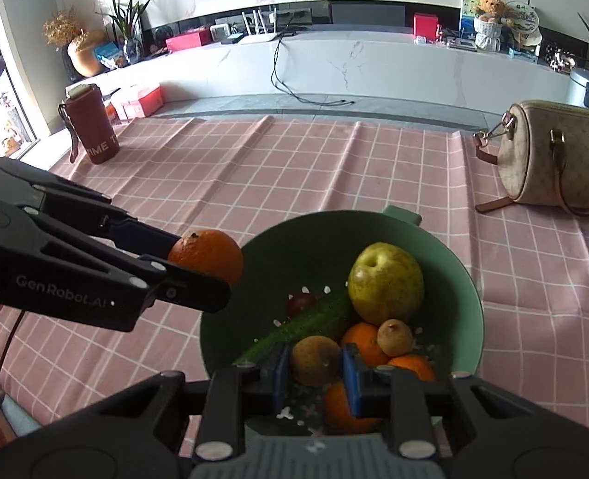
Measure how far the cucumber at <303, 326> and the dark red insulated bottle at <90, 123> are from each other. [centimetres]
59.9 centimetres.

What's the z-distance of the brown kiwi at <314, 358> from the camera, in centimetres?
12.5 centimetres.

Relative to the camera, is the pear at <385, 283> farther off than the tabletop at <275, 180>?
No.

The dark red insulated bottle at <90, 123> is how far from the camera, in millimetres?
567 millimetres.

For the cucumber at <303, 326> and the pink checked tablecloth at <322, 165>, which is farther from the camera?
The pink checked tablecloth.

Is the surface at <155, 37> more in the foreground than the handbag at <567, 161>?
No.

